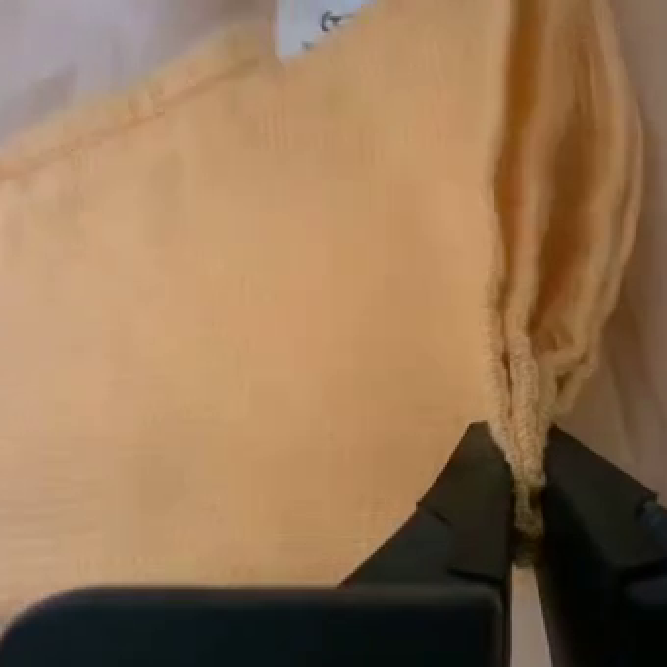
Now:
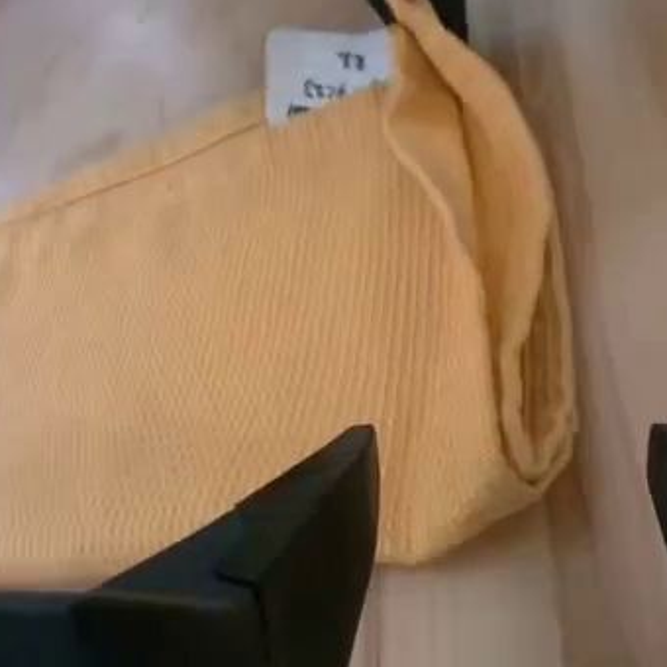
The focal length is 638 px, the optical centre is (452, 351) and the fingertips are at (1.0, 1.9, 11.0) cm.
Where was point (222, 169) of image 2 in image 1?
[220, 118]
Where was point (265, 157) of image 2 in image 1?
[273, 102]
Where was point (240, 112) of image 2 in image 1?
[228, 46]
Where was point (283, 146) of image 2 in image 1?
[294, 86]
